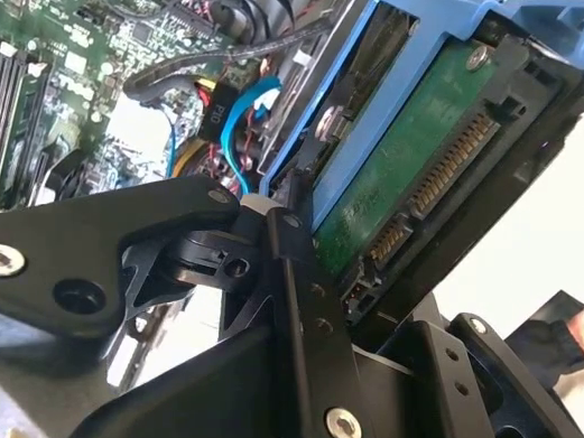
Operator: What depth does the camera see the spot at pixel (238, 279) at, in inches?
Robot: 4.3 inches
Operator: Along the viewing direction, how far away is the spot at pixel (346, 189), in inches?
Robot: 5.1 inches
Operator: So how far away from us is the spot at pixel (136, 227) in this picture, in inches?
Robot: 3.5 inches
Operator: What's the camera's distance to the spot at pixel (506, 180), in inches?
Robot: 3.6 inches
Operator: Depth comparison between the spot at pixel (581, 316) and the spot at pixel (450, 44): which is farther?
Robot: The spot at pixel (581, 316)
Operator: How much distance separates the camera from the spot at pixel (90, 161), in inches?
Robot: 15.1 inches
